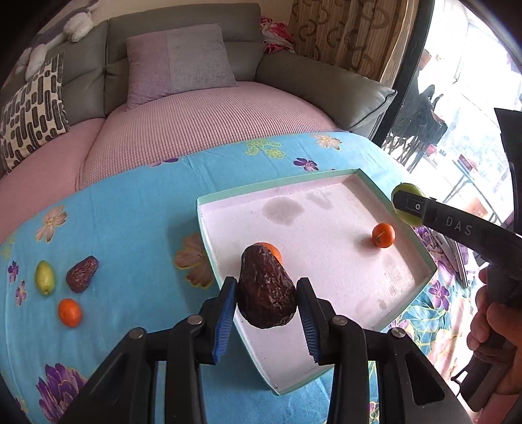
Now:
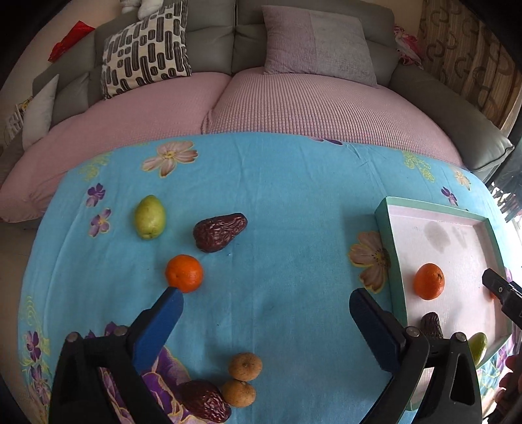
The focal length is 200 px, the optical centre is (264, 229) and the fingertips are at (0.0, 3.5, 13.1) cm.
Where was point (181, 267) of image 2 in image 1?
[63, 308]
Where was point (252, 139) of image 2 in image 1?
[100, 187]
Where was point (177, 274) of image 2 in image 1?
[64, 314]
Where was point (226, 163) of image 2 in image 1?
[84, 216]
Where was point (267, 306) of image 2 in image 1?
[121, 320]
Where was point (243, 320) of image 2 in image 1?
[109, 334]
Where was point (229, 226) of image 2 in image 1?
[84, 268]
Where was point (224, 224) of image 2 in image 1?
[80, 268]
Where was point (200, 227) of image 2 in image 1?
[68, 275]
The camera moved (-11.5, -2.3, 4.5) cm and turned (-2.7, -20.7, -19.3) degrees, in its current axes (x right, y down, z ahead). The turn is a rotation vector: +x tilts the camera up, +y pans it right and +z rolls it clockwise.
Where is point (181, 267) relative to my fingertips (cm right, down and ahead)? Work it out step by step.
Match in image 1: (63, 308)
Lens distortion: large, but it mostly cancels out here
Corrected for the turn = (63, 308) rotated by (2.7, 20.7, 19.3) degrees = (165, 237)
Disparity in y = 237 - 267 = -30 px
Pixels from centre = 237 - 229 = 8 px
Depth = (focal length * move down - pixels from centre * move ahead) / disparity = (200 * (-2.3) - 8 * 4.5) / (-30) = (-460 - 36) / (-30) = -496 / (-30) = 16.5 cm
Right of the camera ≈ -7.4 cm
Down from the camera ≈ 3.3 cm
From the fingertips = (right, down, depth) - fingertips = (-7.4, 3.3, 16.5) - (0.0, 3.5, 13.1) = (-7.4, -0.2, 3.4) cm
Between the fingers? no
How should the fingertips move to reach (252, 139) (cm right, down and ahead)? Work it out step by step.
Match in image 1: (100, 187)
Lens distortion: too large to triangulate
Depth ≈ 28.6 cm
Right of the camera ≈ -1.9 cm
Down from the camera ≈ -13.9 cm
From the fingertips = (right, down, depth) - fingertips = (-1.9, -13.9, 28.6) - (0.0, 3.5, 13.1) = (-1.9, -17.4, 15.5) cm
Between the fingers? no
